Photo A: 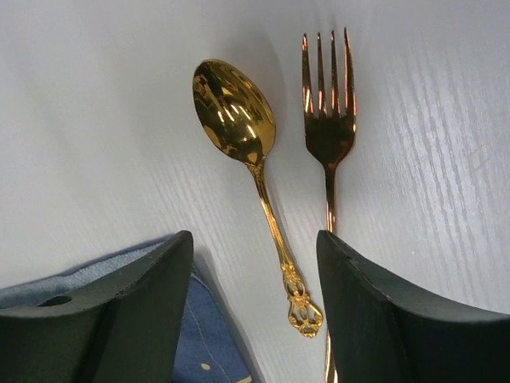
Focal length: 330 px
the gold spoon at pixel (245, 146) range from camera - 148 mm.
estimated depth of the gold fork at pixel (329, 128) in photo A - 151 mm.
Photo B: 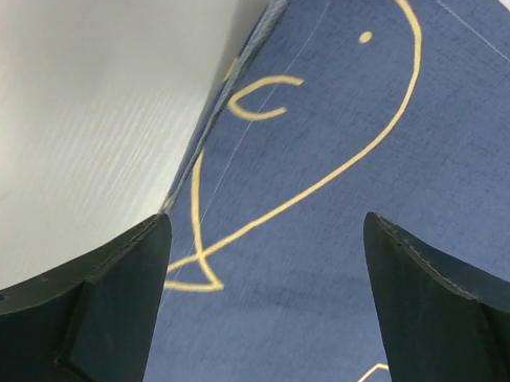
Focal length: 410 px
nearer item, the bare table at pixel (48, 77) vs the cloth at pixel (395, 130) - The bare table.
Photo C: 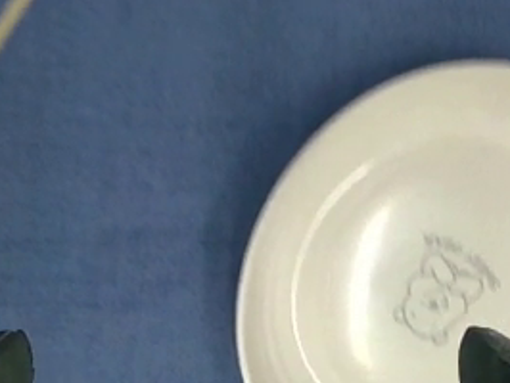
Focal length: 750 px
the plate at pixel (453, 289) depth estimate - 334 mm.
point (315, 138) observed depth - 286 mm.
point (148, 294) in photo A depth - 88 mm.
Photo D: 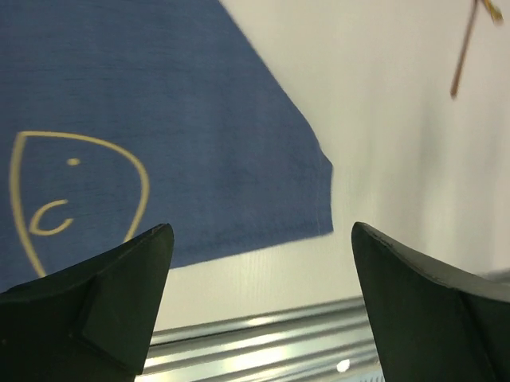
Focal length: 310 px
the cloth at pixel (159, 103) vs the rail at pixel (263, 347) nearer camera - The cloth.
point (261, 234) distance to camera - 374 mm.
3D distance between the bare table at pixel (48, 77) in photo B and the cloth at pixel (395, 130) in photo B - 192 mm.
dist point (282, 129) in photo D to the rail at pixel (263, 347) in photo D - 274 mm.
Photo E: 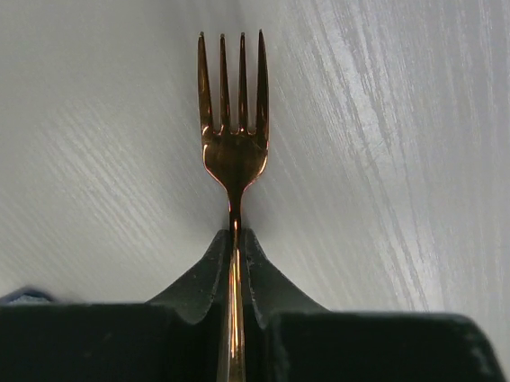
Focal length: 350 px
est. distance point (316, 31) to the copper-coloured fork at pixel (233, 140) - 43 mm.
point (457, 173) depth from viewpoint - 133 mm.
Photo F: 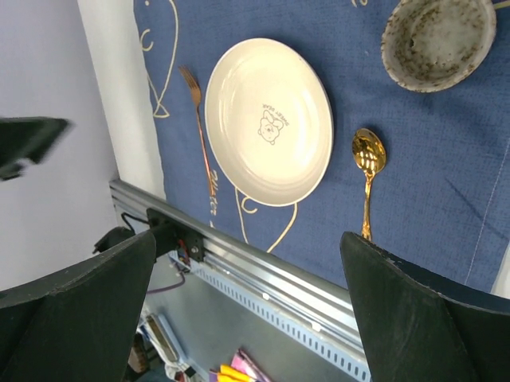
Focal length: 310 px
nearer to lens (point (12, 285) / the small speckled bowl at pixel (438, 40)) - The small speckled bowl at pixel (438, 40).
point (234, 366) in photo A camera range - 220 mm.
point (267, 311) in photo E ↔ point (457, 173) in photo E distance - 101 mm.
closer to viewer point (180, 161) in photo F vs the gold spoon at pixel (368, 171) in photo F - The gold spoon at pixel (368, 171) in photo F.
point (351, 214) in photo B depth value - 266 mm.
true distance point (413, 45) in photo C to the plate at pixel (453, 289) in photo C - 108 mm.
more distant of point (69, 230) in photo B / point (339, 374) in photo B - Point (339, 374) in photo B.
